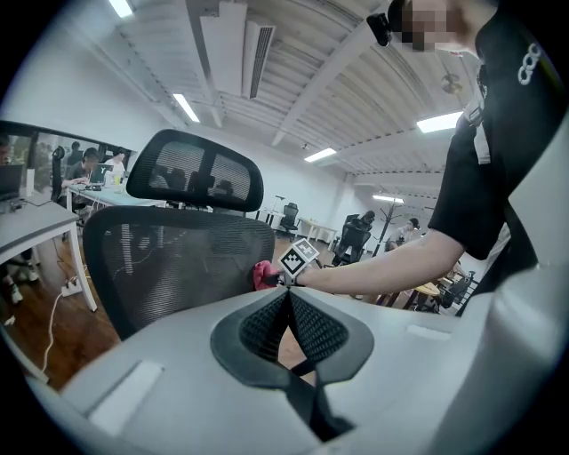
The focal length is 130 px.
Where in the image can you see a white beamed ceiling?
[293, 81]

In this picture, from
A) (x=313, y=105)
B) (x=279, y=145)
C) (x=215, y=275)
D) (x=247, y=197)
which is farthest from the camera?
(x=279, y=145)

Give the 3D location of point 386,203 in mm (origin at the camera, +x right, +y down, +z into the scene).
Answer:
(3402, -695, 3965)

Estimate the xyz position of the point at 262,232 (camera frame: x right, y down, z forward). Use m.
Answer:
(-0.075, 0.025, 0.418)

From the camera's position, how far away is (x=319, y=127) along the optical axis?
8.233 feet

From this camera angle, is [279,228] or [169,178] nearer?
[169,178]

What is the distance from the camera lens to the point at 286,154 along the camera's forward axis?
3722 mm

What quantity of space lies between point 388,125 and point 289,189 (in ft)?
9.615

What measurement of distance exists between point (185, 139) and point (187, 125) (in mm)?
4593

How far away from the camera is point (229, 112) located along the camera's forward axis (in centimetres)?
267.9

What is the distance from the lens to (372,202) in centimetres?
426.6

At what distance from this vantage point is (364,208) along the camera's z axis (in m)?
4.448

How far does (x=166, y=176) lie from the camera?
0.211 m

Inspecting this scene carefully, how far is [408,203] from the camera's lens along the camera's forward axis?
3507mm

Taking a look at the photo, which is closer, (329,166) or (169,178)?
(169,178)

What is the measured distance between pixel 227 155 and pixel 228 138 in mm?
4009

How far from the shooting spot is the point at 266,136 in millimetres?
3459

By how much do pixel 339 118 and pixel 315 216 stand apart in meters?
2.919
